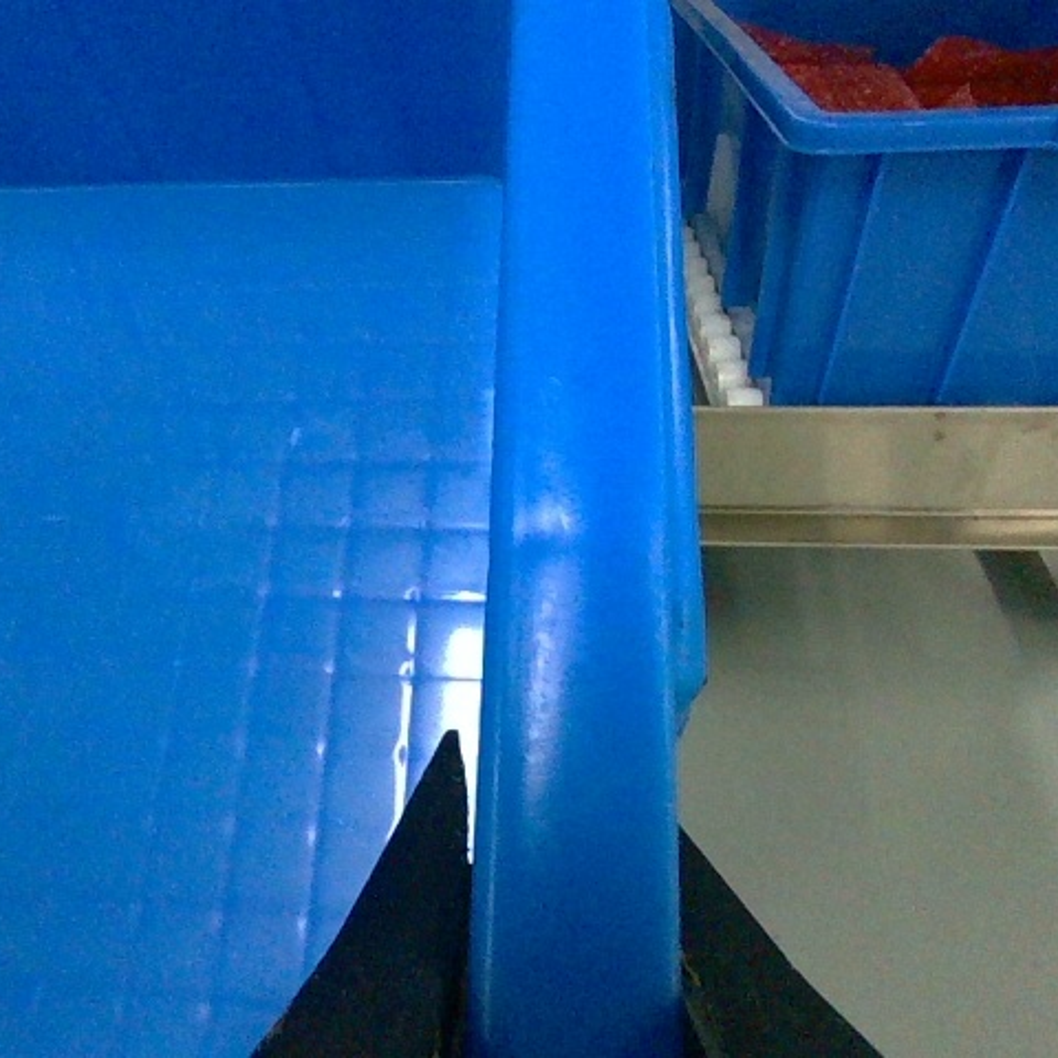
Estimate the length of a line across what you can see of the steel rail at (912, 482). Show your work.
Physical size ≈ 8.7 cm
Edges: (912, 408), (912, 547)
Apparent size = 547 − 408 = 139 px
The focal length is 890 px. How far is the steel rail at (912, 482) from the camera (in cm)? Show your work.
Depth = focal length × physical size / apparent size = 890 × 8.7 / 139 = 55.7 cm
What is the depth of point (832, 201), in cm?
45.1
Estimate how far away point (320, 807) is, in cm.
22.6
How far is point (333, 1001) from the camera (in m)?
0.063
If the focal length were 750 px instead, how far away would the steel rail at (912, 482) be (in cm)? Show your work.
Depth = focal length × physical size / apparent size = 750 × 8.7 / 139 = 46.9 cm
